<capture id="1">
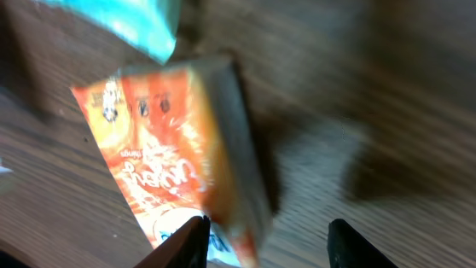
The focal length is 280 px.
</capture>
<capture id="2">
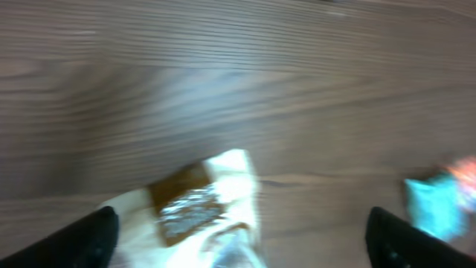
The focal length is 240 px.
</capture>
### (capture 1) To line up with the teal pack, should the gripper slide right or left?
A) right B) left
B

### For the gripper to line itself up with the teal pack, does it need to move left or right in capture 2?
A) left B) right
B

